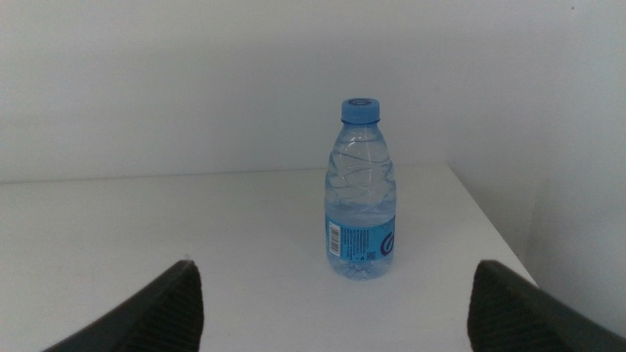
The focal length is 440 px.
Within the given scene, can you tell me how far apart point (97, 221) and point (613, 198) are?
59.1 cm

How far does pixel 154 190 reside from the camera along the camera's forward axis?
0.61 m

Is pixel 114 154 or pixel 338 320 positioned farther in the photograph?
pixel 114 154

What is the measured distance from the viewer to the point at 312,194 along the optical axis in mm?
590

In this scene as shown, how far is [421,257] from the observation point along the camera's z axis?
455 mm

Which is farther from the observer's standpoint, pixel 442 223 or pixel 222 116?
pixel 222 116

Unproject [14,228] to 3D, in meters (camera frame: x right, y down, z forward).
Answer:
(-0.348, 0.061, 0.518)

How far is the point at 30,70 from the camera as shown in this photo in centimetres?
58.0

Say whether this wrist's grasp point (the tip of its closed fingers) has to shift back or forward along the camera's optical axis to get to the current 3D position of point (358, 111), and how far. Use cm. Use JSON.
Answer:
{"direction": "forward", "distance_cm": 25.1}

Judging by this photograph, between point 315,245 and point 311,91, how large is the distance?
229 mm

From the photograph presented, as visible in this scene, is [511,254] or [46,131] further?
[46,131]

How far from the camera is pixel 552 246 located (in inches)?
24.76

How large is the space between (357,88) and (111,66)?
0.33m

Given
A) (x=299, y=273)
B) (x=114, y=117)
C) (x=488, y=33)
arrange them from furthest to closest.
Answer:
(x=114, y=117)
(x=488, y=33)
(x=299, y=273)

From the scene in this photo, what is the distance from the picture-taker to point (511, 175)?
66.9 centimetres

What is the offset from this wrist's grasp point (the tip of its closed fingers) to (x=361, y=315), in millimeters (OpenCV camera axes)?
(35, 89, 266)

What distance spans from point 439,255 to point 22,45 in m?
0.57

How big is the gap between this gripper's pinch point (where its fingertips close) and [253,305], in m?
0.30

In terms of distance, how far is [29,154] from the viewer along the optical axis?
633 millimetres

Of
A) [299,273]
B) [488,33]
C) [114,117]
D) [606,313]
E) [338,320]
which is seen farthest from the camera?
[114,117]

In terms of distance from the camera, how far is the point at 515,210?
27.44 inches

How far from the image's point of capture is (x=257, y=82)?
597mm

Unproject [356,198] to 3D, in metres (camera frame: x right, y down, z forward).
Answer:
(0.038, 0.020, 0.390)

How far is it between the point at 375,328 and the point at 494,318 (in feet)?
0.93

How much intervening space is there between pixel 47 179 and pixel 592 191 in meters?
0.73

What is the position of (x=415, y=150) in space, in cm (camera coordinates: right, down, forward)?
(15.0, -3.8, 64.9)

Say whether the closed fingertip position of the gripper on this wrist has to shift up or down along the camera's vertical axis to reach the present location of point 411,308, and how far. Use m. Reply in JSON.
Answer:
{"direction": "down", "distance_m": 0.085}
